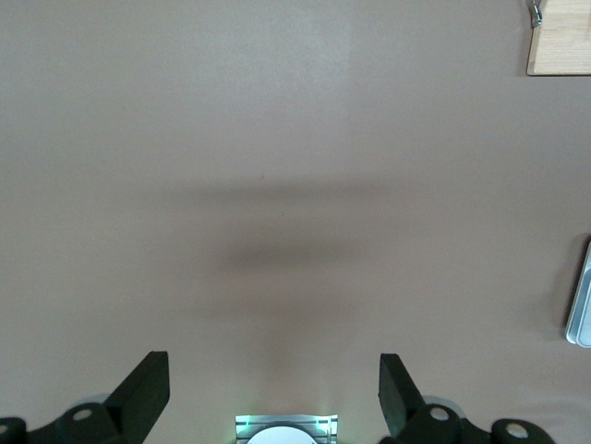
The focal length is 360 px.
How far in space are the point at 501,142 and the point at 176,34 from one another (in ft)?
1.578

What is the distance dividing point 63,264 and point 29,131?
204mm

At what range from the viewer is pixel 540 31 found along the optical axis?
1.557 ft

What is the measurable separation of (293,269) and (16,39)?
489mm

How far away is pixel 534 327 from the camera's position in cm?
62.9

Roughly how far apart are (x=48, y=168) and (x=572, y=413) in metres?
1.019

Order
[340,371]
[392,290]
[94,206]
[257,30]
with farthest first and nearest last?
[340,371]
[392,290]
[94,206]
[257,30]

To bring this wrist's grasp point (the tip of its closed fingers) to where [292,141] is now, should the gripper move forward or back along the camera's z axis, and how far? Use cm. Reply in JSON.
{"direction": "forward", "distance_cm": 35.0}

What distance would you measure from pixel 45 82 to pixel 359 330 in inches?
23.65

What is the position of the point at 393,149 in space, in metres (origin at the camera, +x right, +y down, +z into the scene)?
(0.139, -0.112, 0.522)

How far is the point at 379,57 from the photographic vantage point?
482 millimetres

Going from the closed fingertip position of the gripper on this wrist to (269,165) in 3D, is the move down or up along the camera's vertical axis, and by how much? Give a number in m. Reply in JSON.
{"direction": "up", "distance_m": 0.151}

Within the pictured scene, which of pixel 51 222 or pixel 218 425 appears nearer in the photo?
pixel 51 222

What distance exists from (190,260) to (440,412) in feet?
1.678

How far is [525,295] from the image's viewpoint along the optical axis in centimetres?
60.8

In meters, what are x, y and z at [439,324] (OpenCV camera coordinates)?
(0.245, 0.171, 0.620)

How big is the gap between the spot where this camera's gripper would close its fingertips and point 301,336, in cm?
47.4

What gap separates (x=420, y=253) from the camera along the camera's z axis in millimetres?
577

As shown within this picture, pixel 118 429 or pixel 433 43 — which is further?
pixel 433 43

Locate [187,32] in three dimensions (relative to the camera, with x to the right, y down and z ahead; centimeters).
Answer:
(-14.5, -25.3, 46.6)

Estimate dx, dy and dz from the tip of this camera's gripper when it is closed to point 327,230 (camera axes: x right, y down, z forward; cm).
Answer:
(5.5, -5.5, 39.5)

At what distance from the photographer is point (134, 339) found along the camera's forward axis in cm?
61.3

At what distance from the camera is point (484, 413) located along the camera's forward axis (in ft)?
2.257

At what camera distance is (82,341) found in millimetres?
611

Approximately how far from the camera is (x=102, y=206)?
1.761ft

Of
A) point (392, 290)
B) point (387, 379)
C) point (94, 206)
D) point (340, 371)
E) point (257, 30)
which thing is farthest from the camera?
point (340, 371)

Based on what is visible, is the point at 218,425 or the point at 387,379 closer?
the point at 387,379
